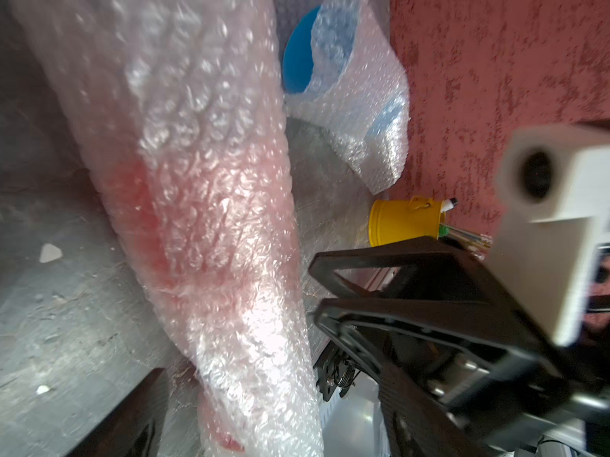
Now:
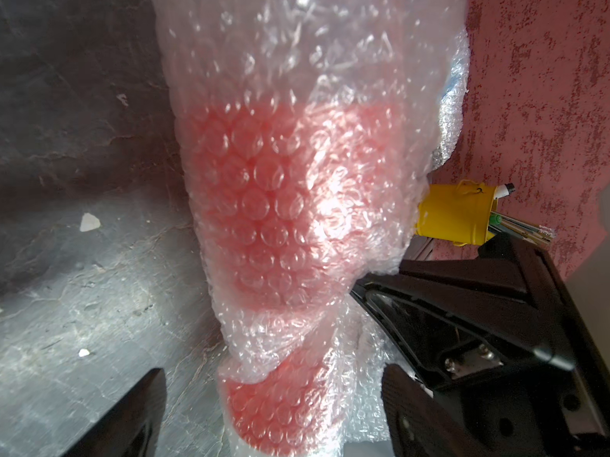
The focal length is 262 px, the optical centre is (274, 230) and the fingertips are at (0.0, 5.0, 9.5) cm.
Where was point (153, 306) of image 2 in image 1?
[119, 335]
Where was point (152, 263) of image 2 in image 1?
[117, 291]
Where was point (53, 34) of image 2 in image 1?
[13, 72]
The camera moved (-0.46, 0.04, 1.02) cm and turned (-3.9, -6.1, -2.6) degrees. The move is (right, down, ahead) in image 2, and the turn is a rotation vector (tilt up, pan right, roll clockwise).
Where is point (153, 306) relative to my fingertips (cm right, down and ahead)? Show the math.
In image 1: (119, 335)
Lens distortion: small
With the camera's turn undone = (119, 335) rotated by (3.9, 6.1, 2.6) degrees = (154, 304)
Disparity in y = 304 - 306 = -2 px, too small to triangulate
Depth by eye ≈ 15.6 cm
Right of the camera ≈ -7.2 cm
Down from the camera ≈ 4.2 cm
From the fingertips = (right, down, depth) - fingertips = (-7.2, 4.2, 15.6) - (0.0, 5.0, 9.5) = (-7.2, -0.8, 6.1) cm
Would closing now pinch that exact spot? no
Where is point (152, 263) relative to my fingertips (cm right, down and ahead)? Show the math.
In image 1: (117, 291)
Lens distortion: small
With the camera's turn undone = (117, 291) rotated by (3.9, 6.1, 2.6) degrees = (152, 264)
Disparity in y = 264 - 263 = 1 px, too small to triangulate
Depth by eye ≈ 15.0 cm
Right of the camera = (x - centre x) * depth / focal length = (152 - 274) * 15.0 / 262 = -7.0 cm
Down from the camera = (y - centre y) * depth / focal length = (263 - 230) * 15.0 / 262 = 1.9 cm
From the fingertips = (right, down, depth) - fingertips = (-7.0, 1.9, 15.0) - (0.0, 5.0, 9.5) = (-7.0, -3.1, 5.5) cm
Would closing now pinch that exact spot? no
